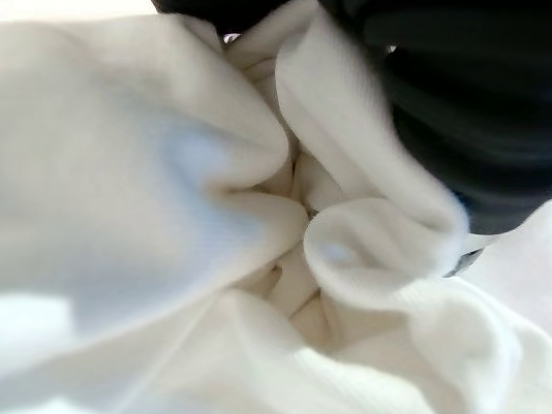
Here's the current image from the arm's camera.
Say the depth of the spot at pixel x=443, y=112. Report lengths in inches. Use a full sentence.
From where the picture was taken, the spot at pixel x=443, y=112 is about 1.9 in away.

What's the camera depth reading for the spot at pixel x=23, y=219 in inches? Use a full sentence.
The spot at pixel x=23, y=219 has a depth from the camera of 3.3 in.

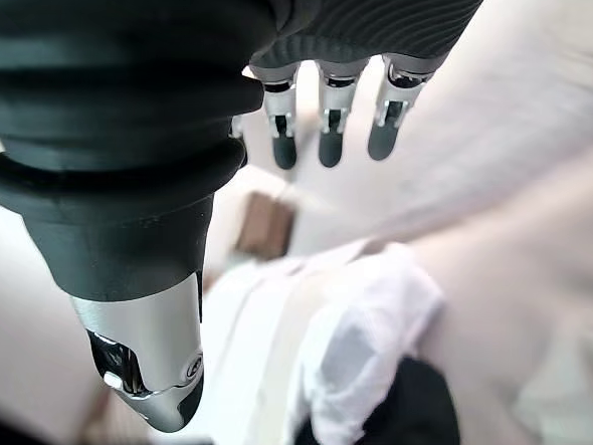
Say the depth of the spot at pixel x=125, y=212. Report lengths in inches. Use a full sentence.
From where the picture was taken, the spot at pixel x=125, y=212 is about 2.0 in away.

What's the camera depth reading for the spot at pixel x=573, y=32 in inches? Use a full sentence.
The spot at pixel x=573, y=32 has a depth from the camera of 30.8 in.

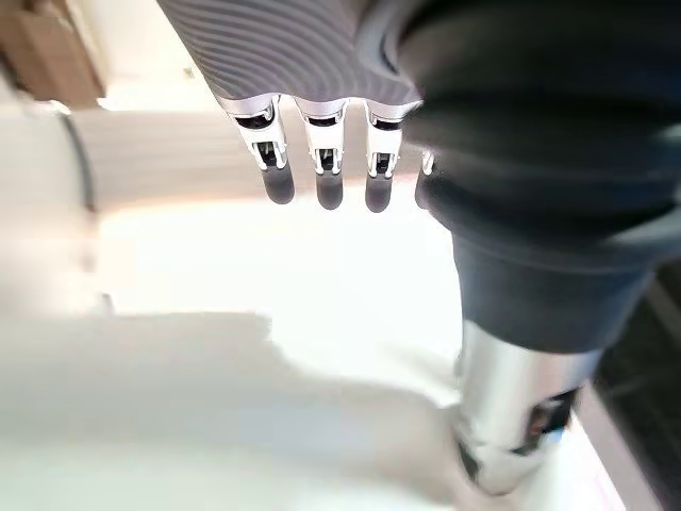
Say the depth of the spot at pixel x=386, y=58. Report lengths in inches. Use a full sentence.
From where the picture was taken, the spot at pixel x=386, y=58 is about 2.5 in away.

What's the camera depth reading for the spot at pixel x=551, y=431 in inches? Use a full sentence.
The spot at pixel x=551, y=431 has a depth from the camera of 6.0 in.

